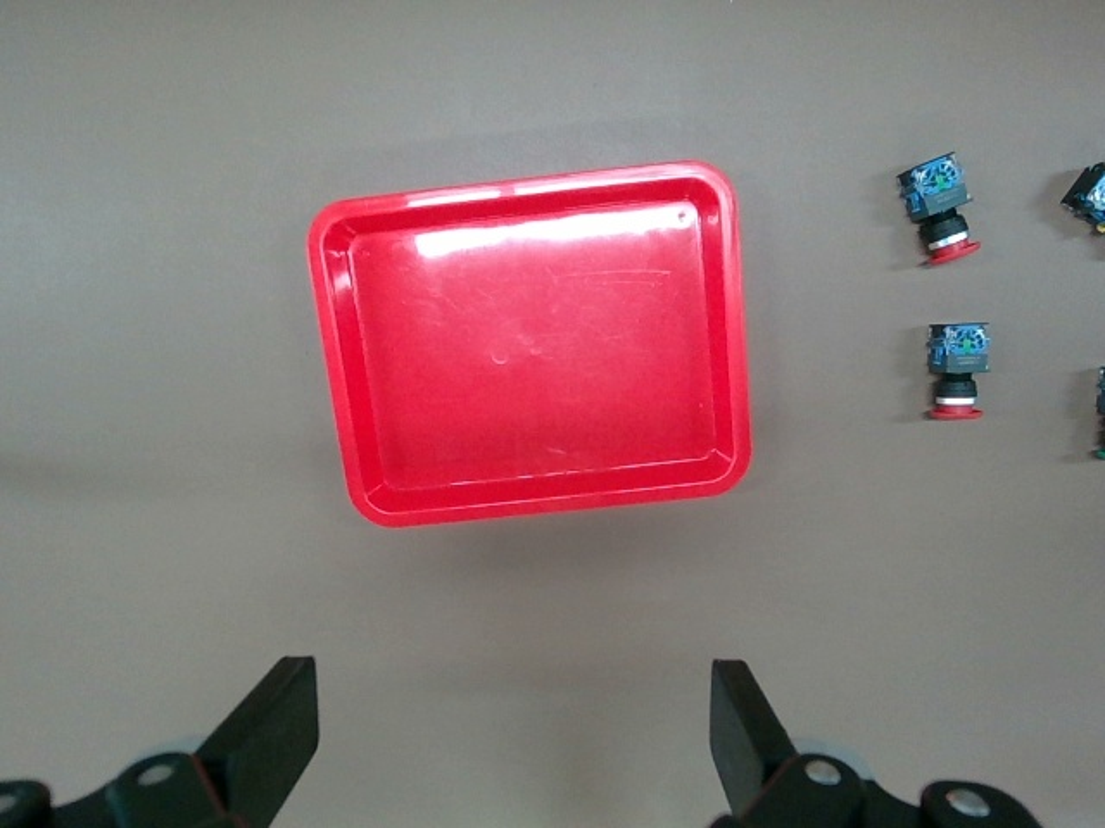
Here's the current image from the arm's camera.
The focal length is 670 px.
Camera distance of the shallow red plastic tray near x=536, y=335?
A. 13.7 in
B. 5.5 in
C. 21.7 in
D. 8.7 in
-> C
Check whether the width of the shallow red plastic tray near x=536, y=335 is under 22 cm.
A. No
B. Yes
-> A
